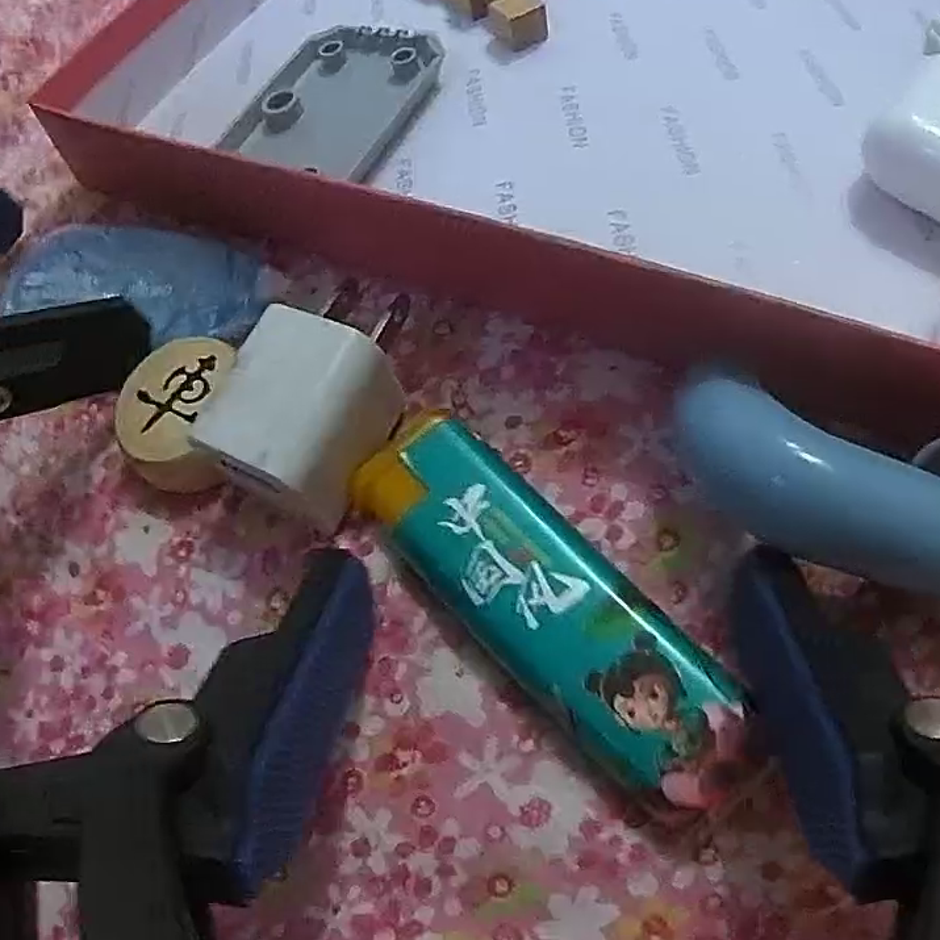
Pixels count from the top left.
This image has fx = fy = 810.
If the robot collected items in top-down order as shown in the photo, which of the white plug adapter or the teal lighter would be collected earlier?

The white plug adapter.

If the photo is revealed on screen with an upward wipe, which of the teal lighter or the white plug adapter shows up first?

The teal lighter.

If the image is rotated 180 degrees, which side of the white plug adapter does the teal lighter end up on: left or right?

Left.

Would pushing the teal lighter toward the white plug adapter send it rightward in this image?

No.

